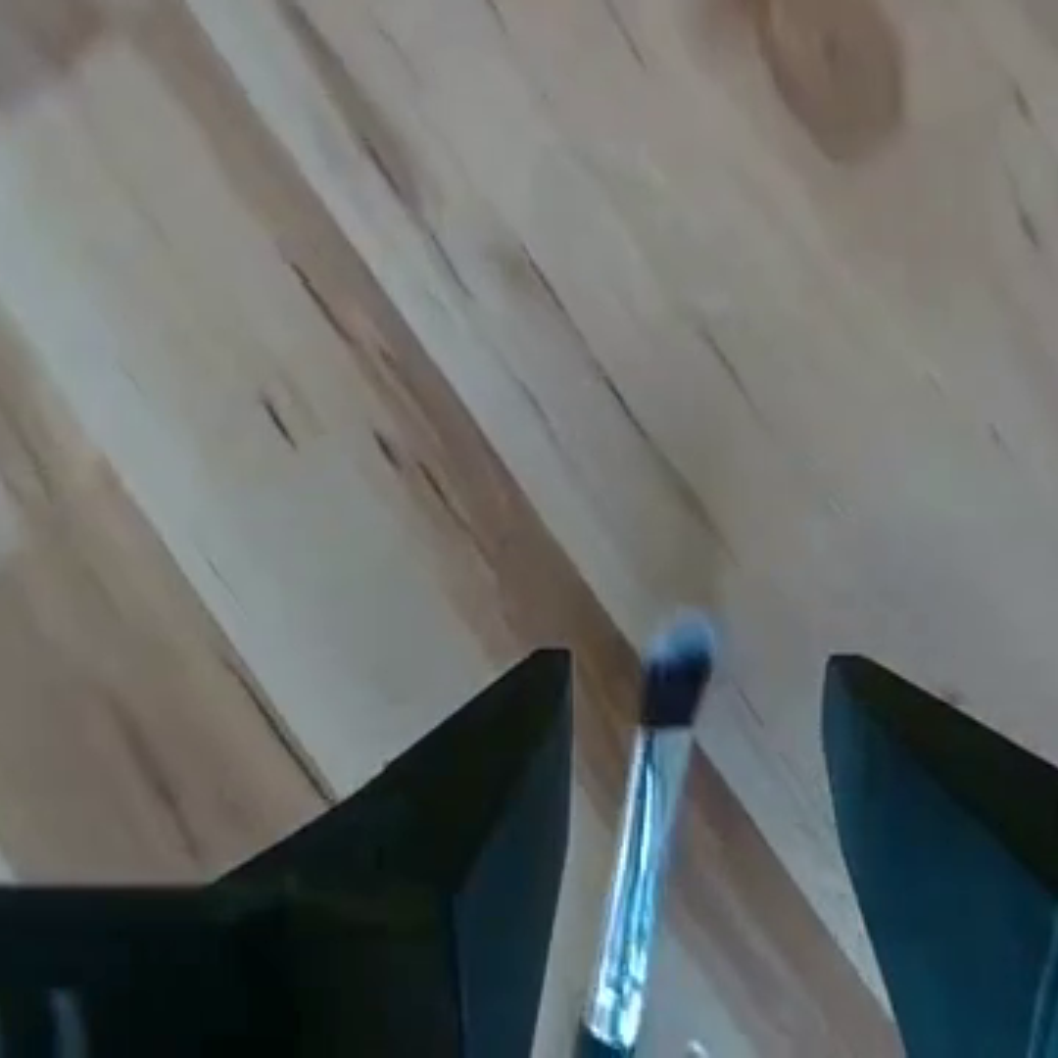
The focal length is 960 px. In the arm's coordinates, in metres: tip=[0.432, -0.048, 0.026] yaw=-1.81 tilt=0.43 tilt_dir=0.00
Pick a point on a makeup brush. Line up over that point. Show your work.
Makeup brush: at (645, 824)
Going straight down, the gripper lands at: (720, 692)
Offset right in the picture ≈ -0.010 m
Offset up in the picture ≈ -0.018 m
Picture right, in the arm's axes = (cos(yaw), sin(yaw)) = (cos(-1.81), sin(-1.81)) = (-0.237, -0.972)
Picture up, in the arm's axes = (-sin(yaw), cos(yaw)) = (0.972, -0.237)
Move = offset right × picture right + offset up × picture up = -0.010 × (-0.237, -0.972) + (-0.018) × (0.972, -0.237) = (-0.015, 0.014) m
New position = tip + move = (0.432, -0.048) + (-0.015, 0.014) = (0.417, -0.034) m
Length of the move = √((-0.015)² + 0.014²) = 0.021 m
Lined up before moving (within 0.02 m)? 0.021 ≥ 0.02, so no
